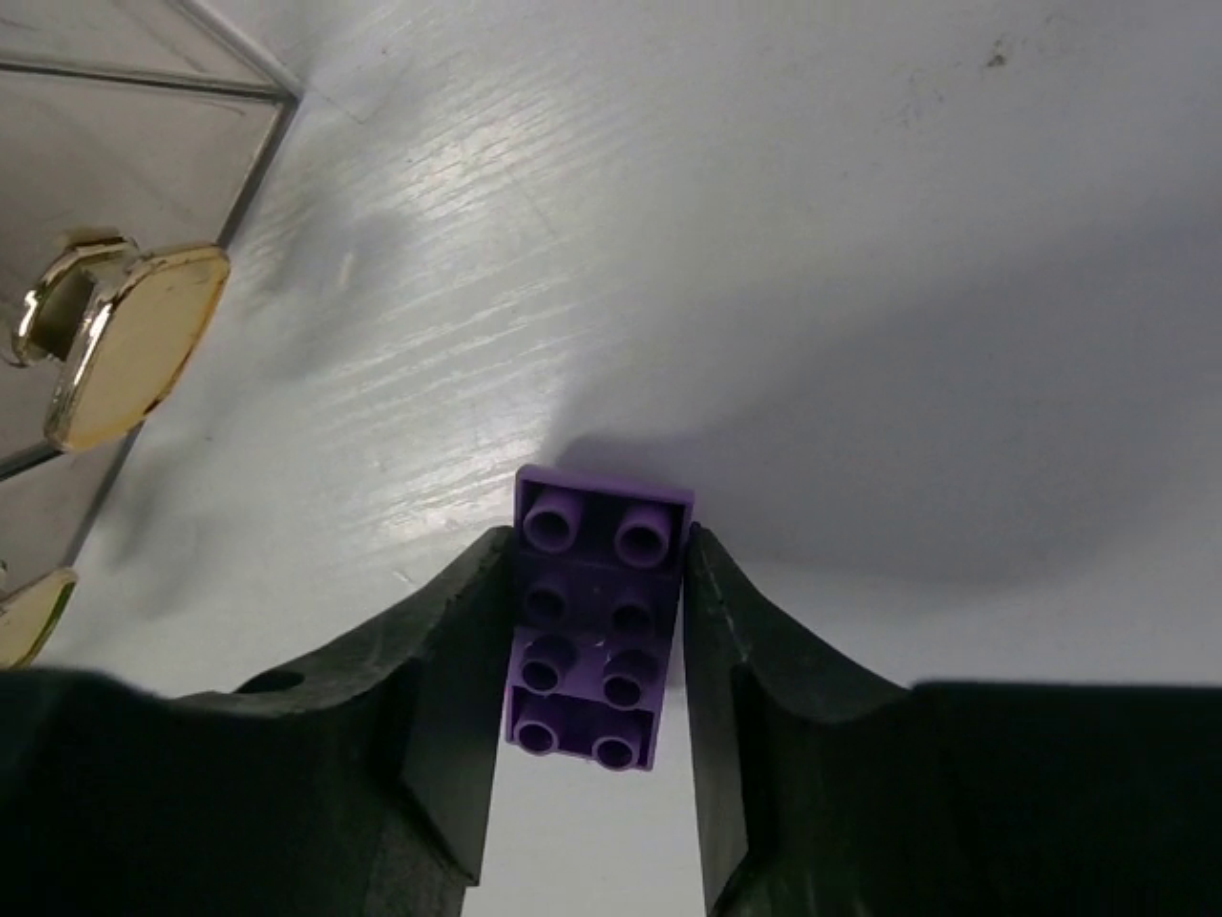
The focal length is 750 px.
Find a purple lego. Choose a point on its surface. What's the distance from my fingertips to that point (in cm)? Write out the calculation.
Where the fingertips would meet: at (599, 547), depth ~ 14.9 cm
Purple lego: at (598, 621), depth ~ 14.3 cm
Forward = object depth - fingertip depth = 14.3 - 14.9 = -0.6 cm
Right of the fingertips ~ 0.0 cm
Down from the fingertips ~ 1.3 cm
Distance = sqrt(forward**2 + right**2 + down**2) = sqrt((-0.6)**2 + 0.0**2 + 1.3**2) = 1.4 cm
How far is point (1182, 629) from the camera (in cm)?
14.4
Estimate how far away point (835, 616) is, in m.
0.15
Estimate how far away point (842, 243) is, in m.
0.13
